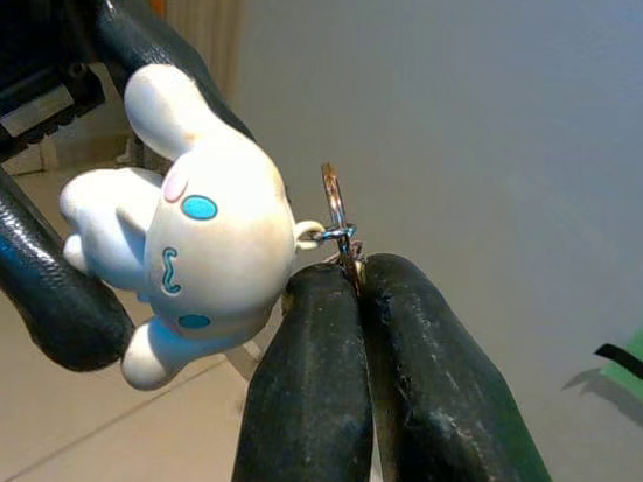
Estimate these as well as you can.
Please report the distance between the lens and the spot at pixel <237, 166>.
around 0.086 meters
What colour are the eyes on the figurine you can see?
Bright blue
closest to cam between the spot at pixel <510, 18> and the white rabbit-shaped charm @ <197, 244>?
the white rabbit-shaped charm @ <197, 244>
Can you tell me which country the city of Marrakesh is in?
Morocco
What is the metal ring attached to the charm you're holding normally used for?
Holding keys
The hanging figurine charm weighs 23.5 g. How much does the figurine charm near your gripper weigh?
The figurine charm weighs 23.5 g.
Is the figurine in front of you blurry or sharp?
Sharp
